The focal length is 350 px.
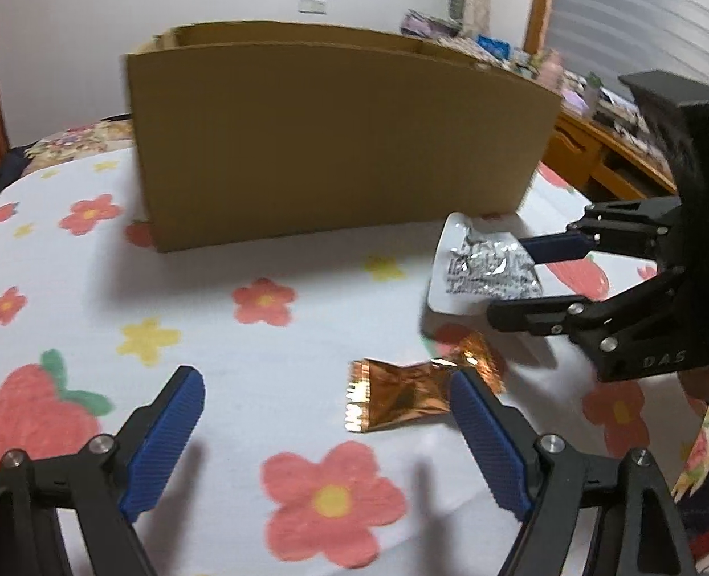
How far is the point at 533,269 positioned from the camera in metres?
0.180

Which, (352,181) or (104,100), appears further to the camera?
(104,100)

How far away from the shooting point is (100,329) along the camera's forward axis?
14.6 centimetres

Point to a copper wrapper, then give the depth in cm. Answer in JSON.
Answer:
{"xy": [395, 395], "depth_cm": 15.0}

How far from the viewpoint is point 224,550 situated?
9.3 centimetres

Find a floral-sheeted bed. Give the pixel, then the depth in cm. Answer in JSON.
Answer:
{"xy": [48, 297], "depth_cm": 15.0}

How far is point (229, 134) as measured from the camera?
0.514 ft

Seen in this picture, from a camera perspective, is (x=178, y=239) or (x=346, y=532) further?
(x=178, y=239)

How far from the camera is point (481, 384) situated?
101 millimetres

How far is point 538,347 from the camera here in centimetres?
18.9

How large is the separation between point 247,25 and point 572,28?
194.1 cm

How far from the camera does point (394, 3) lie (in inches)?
66.32

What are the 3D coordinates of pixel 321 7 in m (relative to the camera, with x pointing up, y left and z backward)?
(1.635, 0.162, -1.559)

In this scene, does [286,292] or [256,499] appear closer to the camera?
[256,499]

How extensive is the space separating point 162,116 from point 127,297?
9.9 cm

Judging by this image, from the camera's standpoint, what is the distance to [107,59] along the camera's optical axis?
120.7 centimetres

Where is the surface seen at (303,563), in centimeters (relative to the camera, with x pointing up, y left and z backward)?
(-9.9, 1.6, -9.6)

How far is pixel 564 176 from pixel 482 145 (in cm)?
131.6

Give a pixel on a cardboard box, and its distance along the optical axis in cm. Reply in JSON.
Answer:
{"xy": [332, 138], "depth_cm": 18.1}

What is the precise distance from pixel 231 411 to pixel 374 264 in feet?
0.408
